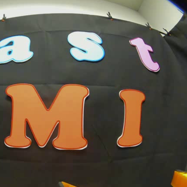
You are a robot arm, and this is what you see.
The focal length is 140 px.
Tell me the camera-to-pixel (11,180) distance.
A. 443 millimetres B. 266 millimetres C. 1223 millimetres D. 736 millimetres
A.
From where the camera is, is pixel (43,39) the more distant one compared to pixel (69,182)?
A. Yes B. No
A.
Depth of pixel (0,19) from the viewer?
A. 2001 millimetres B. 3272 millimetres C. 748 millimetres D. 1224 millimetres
C.
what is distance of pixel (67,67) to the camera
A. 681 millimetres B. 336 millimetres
A.
